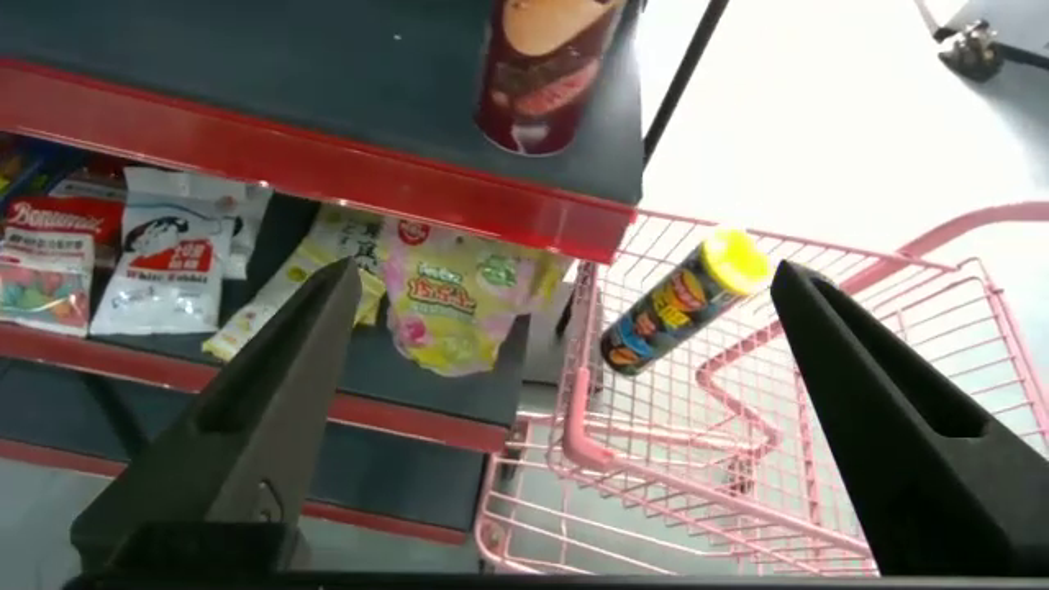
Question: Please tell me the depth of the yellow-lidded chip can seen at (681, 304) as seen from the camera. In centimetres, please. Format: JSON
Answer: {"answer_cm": 51.2}

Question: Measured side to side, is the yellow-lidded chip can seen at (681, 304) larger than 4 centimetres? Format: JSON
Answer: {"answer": true}

